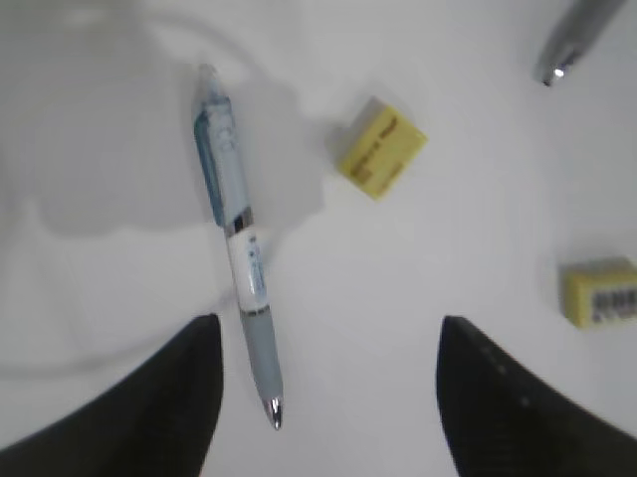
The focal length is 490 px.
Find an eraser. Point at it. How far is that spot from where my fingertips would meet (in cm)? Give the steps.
Where the fingertips would meet: at (327, 349), depth ≈ 12.0 cm
Eraser: at (390, 141), depth ≈ 18.2 cm
Forward = object depth − fingertip depth = 18.2 − 12.0 = 6.2 cm
Right of the fingertips ≈ 2.4 cm
Down from the fingertips ≈ -6.1 cm
Straight-line distance = √(forward² + right² + down²) = √(6.2² + 2.4² + (-6.1)²) = 9.0 cm
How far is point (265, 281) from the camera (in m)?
0.20
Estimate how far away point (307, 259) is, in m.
0.20
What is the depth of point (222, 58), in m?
0.18
